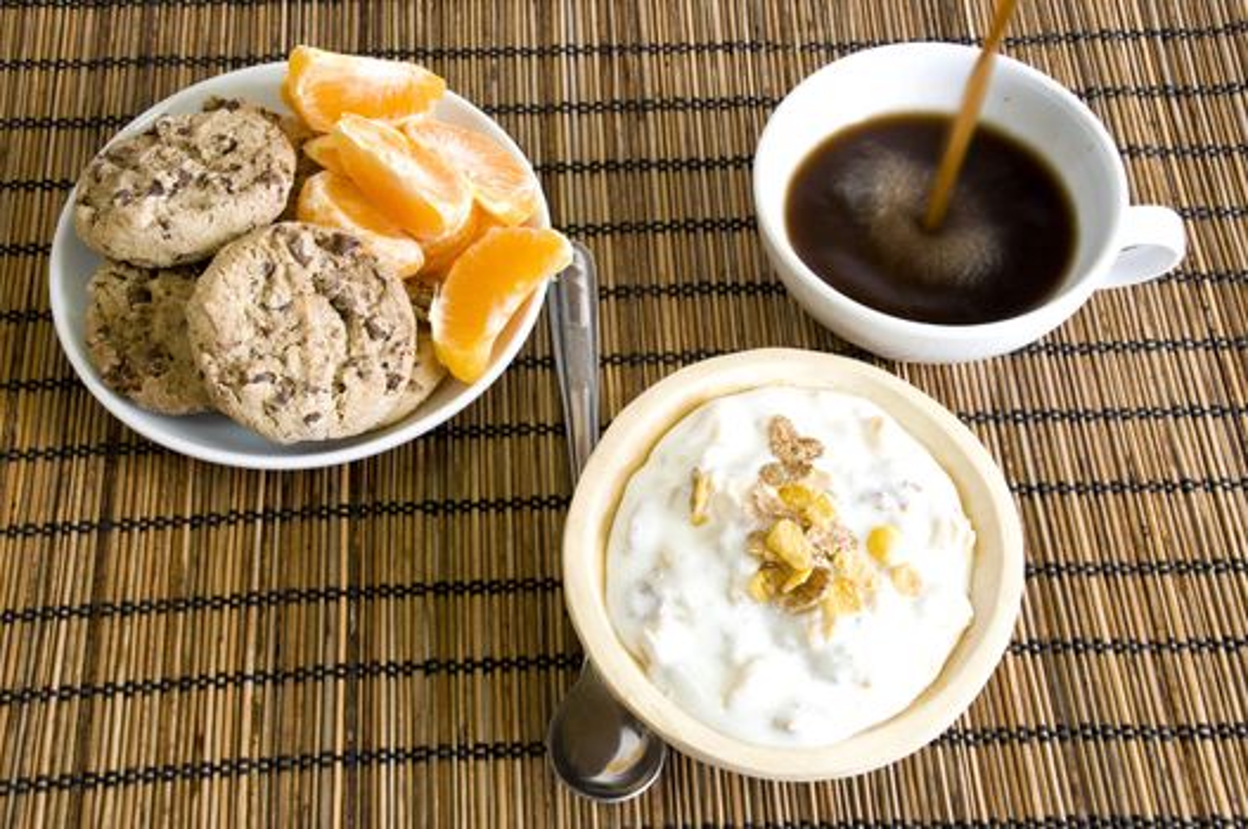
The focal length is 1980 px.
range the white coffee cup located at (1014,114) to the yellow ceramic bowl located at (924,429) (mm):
121
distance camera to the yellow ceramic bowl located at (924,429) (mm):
590
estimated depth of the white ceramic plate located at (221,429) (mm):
613
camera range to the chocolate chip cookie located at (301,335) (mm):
589
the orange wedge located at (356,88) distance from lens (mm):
625
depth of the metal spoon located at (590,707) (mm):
584
